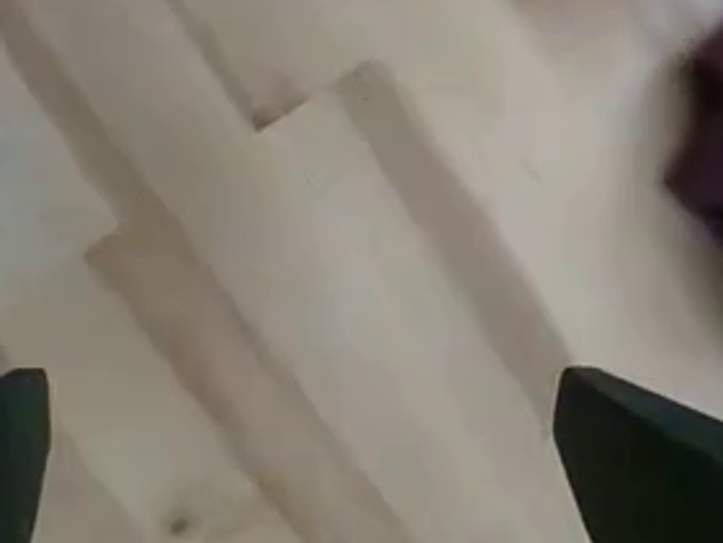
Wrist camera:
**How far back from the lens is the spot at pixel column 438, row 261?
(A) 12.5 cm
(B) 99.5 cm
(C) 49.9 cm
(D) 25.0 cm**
D

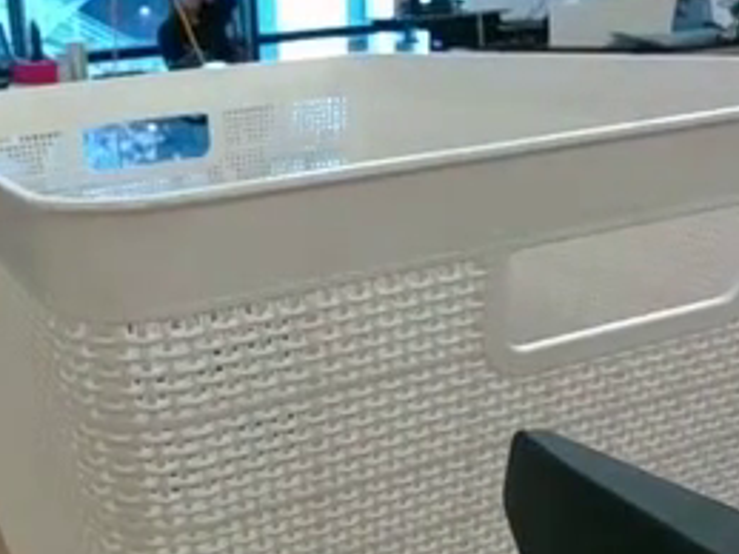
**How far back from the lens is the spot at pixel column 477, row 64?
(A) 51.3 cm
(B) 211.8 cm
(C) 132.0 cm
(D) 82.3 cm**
A

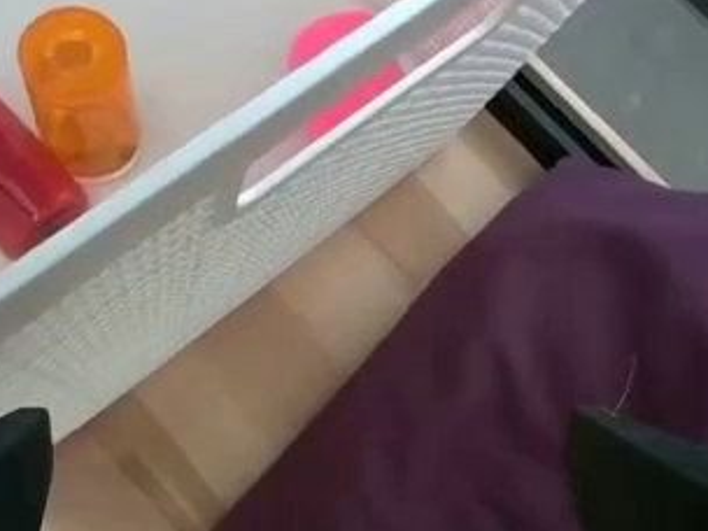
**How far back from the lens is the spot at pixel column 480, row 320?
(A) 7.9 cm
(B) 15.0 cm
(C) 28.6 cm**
C

